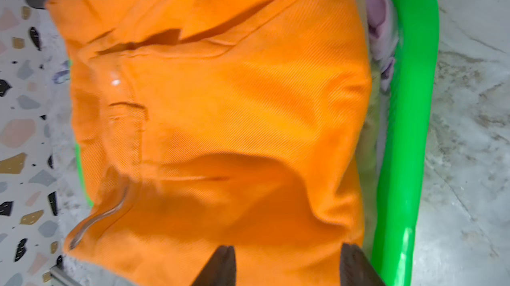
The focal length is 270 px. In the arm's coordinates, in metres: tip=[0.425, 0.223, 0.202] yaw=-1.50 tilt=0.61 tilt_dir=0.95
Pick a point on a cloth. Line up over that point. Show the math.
Cloth: pixel (212, 32)
Spot straight below the gripper: (350, 187)
Error right in the picture: about -0.073 m
Error up in the picture: about 0.084 m
Picture right, in the arm's axes = (cos(yaw), sin(yaw)) = (cos(-1.50), sin(-1.50)) = (0.071, -0.997)
Picture up, in the arm's axes = (-sin(yaw), cos(yaw)) = (0.997, 0.071)
Move = error right * picture right + error up * picture up = -0.073 * (0.071, -0.997) + 0.084 * (0.997, 0.071) = (0.079, 0.079) m
New position = tip + move = (0.425, 0.223) + (0.079, 0.079) = (0.504, 0.302) m
Length of the move = sqrt(0.079^2 + 0.079^2) = 0.112 m
Already lined up (within 0.02 m)? 0.112 >= 0.02, so no
